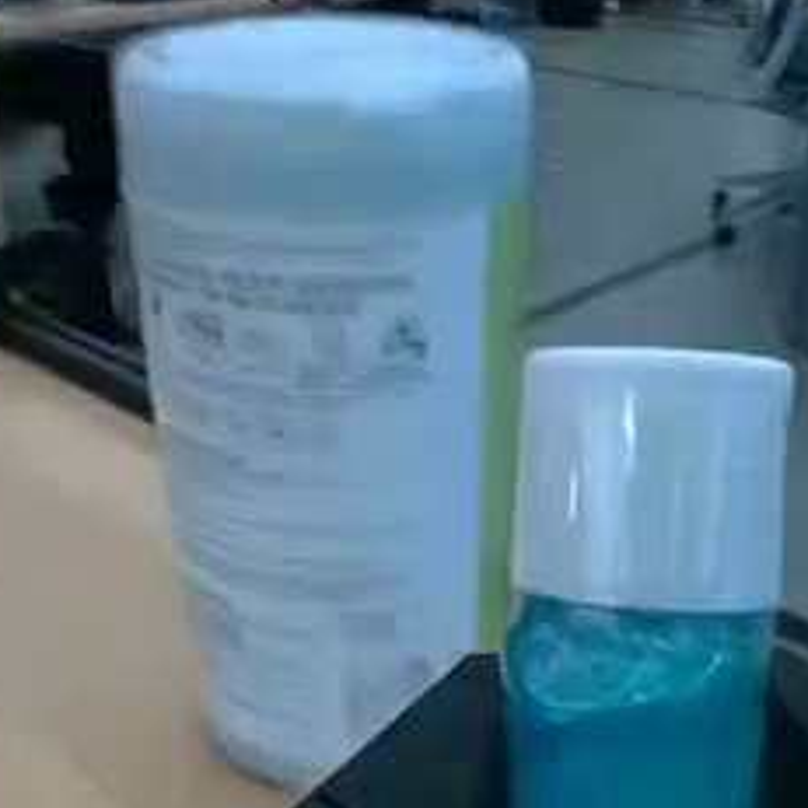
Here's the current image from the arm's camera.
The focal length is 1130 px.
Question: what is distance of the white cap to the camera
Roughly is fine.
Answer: 90 mm

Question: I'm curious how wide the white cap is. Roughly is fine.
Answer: 22 mm

